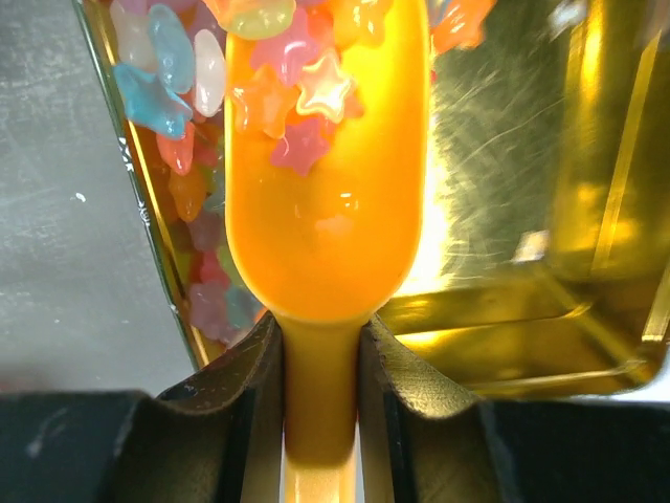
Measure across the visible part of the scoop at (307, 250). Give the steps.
Real span ≈ 4.8 cm
Edges: (231, 250), (415, 250)
Span in pixels = 415 - 231 = 184 px
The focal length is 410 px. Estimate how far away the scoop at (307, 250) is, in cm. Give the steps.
Distance from the camera = focal length * real span / span in pixels = 410 * 4.8 / 184 = 10.7 cm
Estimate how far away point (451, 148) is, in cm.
18.3
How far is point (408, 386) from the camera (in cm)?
7.5
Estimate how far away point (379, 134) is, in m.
0.105
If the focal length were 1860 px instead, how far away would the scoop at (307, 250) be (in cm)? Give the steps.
Distance from the camera = focal length * real span / span in pixels = 1860 * 4.8 / 184 = 48.5 cm
